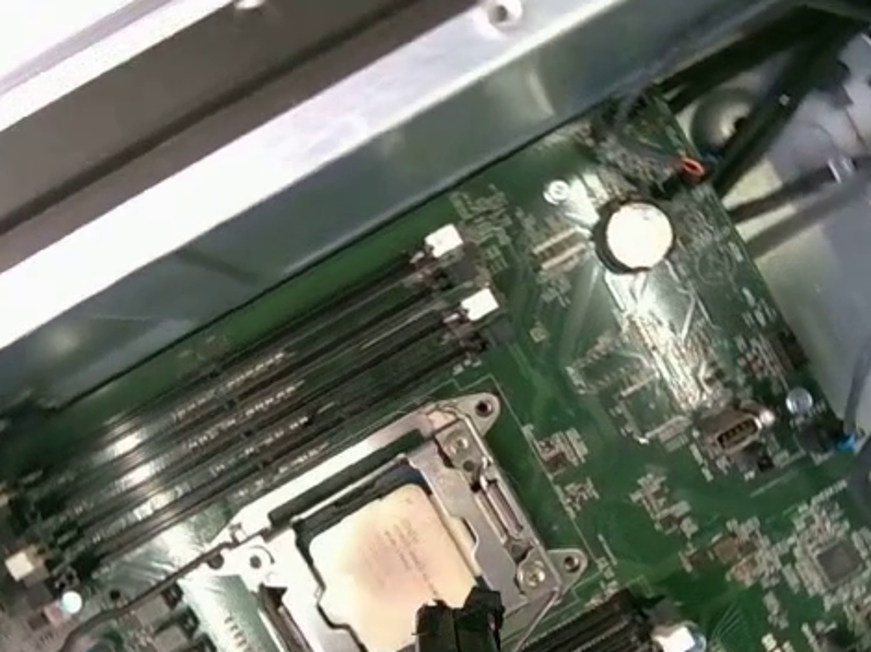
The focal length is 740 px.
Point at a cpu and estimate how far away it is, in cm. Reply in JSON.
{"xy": [395, 567], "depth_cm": 21.9}
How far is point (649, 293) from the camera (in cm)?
22.9
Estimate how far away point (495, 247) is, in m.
0.227
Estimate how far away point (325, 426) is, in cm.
22.4
